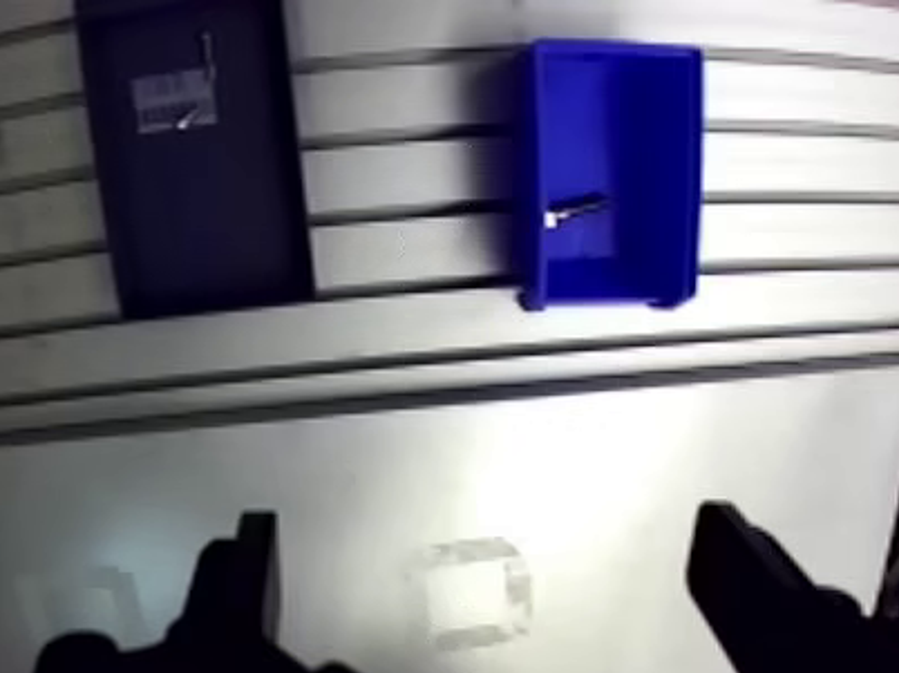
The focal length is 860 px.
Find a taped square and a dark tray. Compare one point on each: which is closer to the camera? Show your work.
Taped square: at (472, 595), depth: about 63.3 cm
Dark tray: at (213, 222), depth: about 53.3 cm
Compare the depths: 53.3 < 63.3
Closer to the camera: dark tray
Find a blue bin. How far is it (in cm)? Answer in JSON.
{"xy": [627, 103], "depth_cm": 50.6}
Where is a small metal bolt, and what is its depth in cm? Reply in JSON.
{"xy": [578, 211], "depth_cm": 52.8}
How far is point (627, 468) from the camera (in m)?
0.595
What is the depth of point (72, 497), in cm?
60.0
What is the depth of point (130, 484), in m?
0.597
